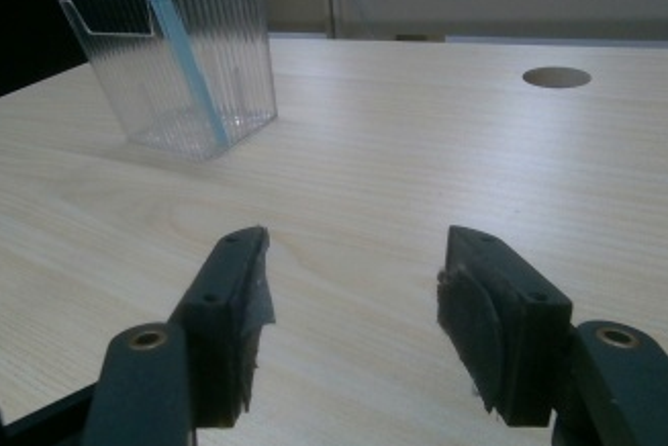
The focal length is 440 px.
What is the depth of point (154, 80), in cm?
28.6
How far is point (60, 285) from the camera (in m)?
0.23
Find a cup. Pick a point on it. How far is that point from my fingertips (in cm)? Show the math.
Where the fingertips would meet: pixel (350, 265), depth: about 11.2 cm
Cup: pixel (174, 43), depth: about 25.7 cm
Ahead = object depth - fingertip depth = 25.7 - 11.2 = 14.5 cm
Right of the fingertips: about -9.1 cm
Down from the fingertips: about -11.8 cm
Distance = sqrt(ahead^2 + right^2 + down^2) = sqrt(14.5^2 + (-9.1)^2 + (-11.8)^2) = 20.8 cm
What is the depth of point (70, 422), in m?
0.07
